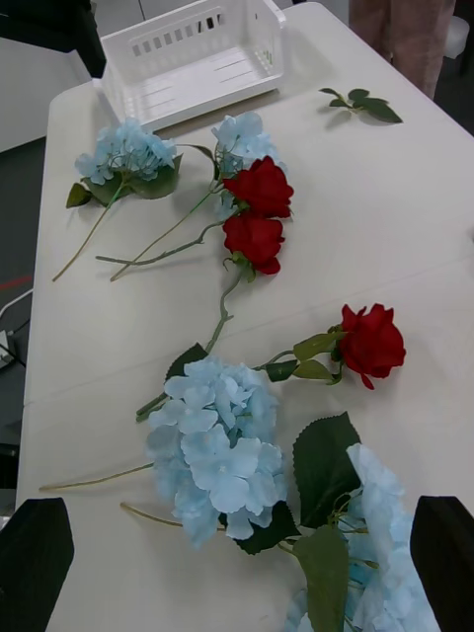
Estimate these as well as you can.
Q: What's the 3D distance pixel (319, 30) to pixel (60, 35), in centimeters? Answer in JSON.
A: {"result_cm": 75}
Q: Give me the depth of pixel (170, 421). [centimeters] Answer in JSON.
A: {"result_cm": 34}
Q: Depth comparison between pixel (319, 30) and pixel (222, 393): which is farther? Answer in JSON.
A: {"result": "pixel (319, 30)"}
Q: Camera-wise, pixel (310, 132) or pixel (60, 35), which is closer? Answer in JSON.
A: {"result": "pixel (60, 35)"}
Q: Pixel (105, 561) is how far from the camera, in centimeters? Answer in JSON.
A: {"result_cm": 38}
